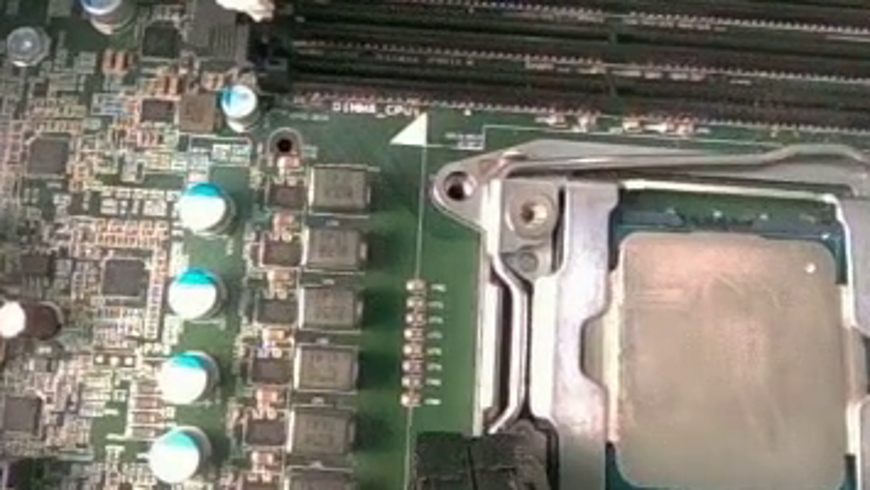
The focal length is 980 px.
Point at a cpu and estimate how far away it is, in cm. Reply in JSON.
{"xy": [726, 351], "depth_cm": 16.4}
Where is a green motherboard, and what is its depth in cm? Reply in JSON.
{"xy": [91, 241], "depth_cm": 17.3}
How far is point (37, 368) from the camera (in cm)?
16.7
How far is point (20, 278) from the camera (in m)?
0.171
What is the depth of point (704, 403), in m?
0.162
